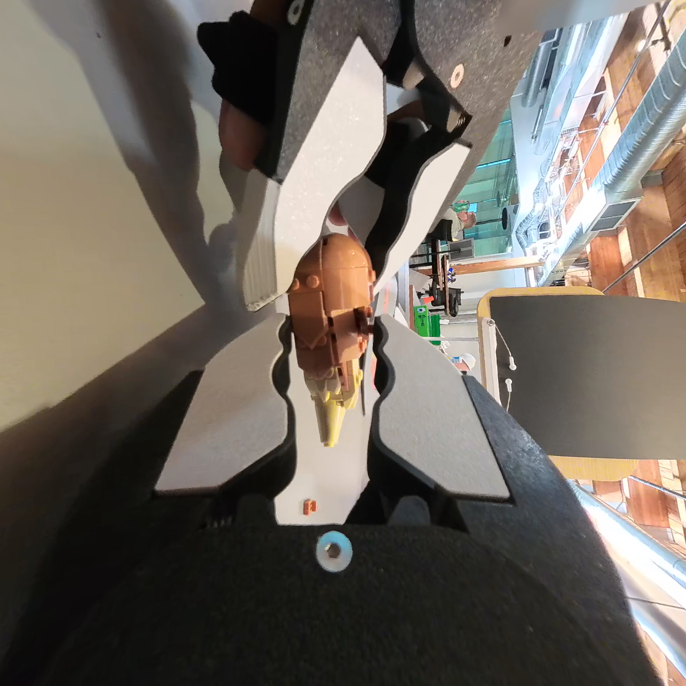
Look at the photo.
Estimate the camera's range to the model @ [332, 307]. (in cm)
roughly 12.2 cm
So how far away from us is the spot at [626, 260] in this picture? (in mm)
roughly 4496 mm
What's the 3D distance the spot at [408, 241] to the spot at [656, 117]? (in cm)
roughly 411.9 cm
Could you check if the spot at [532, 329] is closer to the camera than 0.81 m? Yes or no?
yes
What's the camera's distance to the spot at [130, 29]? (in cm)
roughly 10.2 cm
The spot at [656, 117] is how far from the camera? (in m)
roughly 2.674 m
